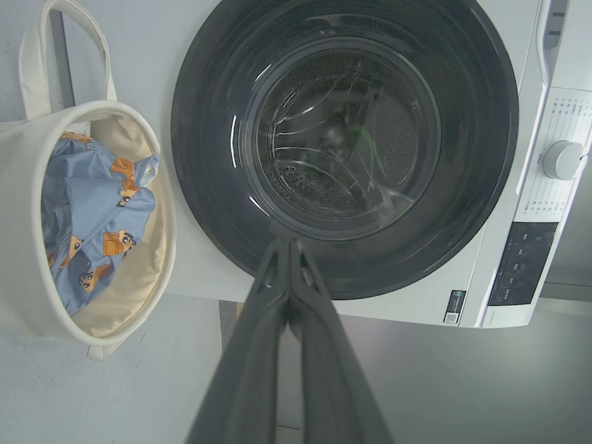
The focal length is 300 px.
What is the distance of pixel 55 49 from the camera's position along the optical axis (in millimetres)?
488

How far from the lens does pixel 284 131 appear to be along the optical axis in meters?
0.512

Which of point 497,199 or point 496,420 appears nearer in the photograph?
point 497,199

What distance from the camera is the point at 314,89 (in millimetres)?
481

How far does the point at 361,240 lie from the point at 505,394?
125.4 cm

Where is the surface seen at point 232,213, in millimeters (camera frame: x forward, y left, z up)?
(505, 105, 13)

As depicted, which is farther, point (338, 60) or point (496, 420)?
point (496, 420)

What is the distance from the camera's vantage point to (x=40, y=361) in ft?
1.733

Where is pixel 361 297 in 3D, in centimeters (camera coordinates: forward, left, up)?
(50.5, -10.9, -12.6)

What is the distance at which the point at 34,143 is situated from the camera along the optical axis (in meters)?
0.289

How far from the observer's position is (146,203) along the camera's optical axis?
413mm

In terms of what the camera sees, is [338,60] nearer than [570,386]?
Yes

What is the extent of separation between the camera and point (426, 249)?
46.9 centimetres

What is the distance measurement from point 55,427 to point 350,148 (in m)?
0.760

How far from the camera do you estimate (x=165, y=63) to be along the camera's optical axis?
0.465m

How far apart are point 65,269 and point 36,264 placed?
0.089 m

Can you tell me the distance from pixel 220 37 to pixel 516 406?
1.657 m

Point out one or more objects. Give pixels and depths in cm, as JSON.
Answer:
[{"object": "dial", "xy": [563, 160], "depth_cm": 43.5}]
